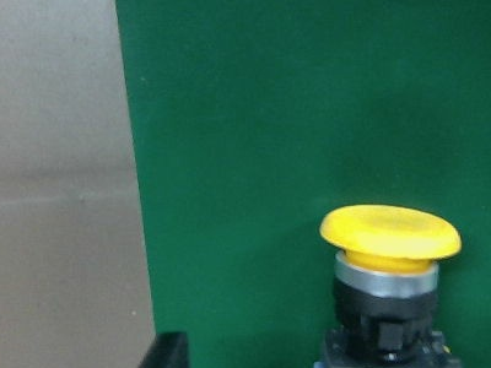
Question: Break down the path from the hand to the yellow-capped button seen at (383, 238) into its three gripper-frame parts. No need to be exact. Don't use digits.
Answer: right one centimetre, up three centimetres and back zero centimetres

